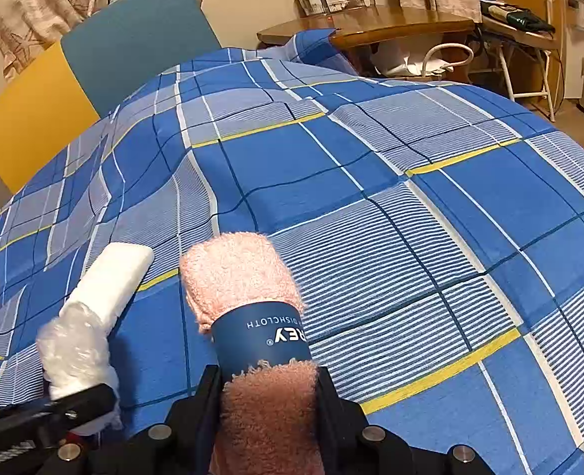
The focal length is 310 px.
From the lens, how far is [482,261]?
0.18 m

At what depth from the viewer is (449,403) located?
0.426 ft

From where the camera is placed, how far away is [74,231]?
1.404 feet

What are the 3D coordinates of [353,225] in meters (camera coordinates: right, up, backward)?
(0.046, 0.010, -0.229)

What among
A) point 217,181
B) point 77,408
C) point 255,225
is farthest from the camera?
point 217,181

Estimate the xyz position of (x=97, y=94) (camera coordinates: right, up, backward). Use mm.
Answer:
(-497, 412, -641)

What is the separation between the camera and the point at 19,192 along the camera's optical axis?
21.45 inches

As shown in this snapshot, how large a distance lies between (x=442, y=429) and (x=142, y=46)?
36.35 inches

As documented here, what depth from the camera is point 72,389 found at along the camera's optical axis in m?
0.12

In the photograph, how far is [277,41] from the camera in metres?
0.80

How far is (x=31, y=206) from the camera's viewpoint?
1.650 ft

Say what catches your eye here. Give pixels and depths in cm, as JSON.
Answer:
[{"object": "rolled pink terry dishcloth", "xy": [253, 344], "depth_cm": 10.5}, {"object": "blue checked bedsheet", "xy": [417, 224], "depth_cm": 21.5}]

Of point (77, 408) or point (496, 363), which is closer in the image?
point (77, 408)

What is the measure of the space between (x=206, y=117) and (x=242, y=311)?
1.090 ft

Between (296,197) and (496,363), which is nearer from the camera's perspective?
(496,363)

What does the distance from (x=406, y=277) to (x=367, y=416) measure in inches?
3.54

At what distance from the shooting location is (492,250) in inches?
7.24

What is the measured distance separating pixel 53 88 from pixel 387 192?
0.88m
